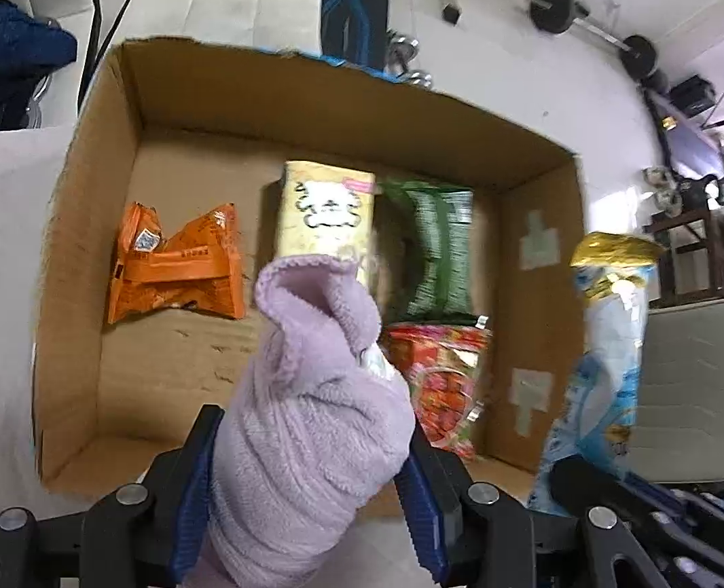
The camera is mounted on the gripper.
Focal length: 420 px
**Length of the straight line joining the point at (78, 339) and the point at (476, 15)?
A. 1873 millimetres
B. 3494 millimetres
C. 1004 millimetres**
A

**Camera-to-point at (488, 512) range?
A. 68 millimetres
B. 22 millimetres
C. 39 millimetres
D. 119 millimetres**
A

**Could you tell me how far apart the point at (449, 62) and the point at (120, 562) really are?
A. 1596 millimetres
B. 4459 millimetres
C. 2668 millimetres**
A

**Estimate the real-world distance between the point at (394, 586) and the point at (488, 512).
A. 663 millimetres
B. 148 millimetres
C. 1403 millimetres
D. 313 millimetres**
D

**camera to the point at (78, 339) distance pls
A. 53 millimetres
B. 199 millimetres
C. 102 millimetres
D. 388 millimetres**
B

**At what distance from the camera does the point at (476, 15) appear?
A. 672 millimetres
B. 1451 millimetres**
B

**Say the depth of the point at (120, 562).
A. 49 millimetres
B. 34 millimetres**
A

